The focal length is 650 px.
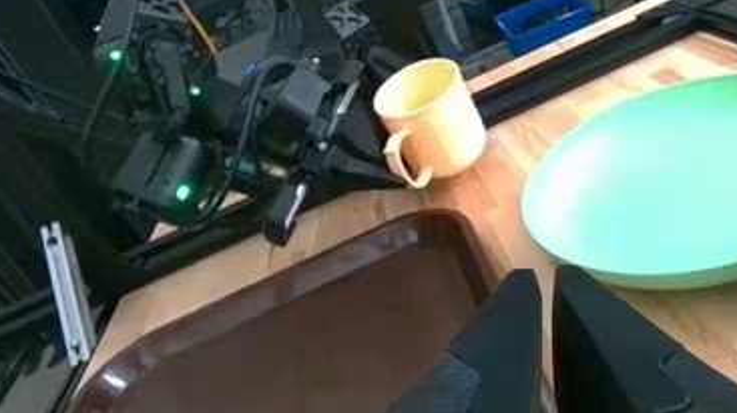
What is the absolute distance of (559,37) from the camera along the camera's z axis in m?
2.903

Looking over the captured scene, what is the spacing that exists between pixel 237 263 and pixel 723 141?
1.601ft

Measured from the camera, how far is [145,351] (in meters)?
0.607

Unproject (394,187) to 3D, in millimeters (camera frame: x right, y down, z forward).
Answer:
(26, -18, 597)

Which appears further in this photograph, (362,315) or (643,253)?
(362,315)

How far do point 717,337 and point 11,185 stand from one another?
2.173 feet

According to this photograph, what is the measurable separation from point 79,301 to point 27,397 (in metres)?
2.145

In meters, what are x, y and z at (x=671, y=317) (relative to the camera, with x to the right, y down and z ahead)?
(0.174, 0.065, 0.354)

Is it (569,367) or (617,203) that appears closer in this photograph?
(569,367)

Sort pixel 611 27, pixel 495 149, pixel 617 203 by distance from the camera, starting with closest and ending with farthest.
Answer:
pixel 617 203
pixel 495 149
pixel 611 27

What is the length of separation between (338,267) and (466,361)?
522 millimetres

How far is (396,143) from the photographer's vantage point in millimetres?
600

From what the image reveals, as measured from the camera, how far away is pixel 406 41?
1022mm

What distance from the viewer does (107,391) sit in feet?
1.923

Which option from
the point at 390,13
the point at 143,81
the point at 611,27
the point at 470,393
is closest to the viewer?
the point at 470,393

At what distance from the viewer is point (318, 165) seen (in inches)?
22.36

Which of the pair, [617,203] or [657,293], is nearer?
[657,293]

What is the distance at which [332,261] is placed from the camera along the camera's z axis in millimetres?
591

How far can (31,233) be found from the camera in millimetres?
791

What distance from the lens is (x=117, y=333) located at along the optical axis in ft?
2.307

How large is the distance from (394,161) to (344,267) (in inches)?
4.12

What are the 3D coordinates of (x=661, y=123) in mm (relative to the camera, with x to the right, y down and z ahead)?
(248, -70, 518)

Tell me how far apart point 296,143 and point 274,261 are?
160 mm
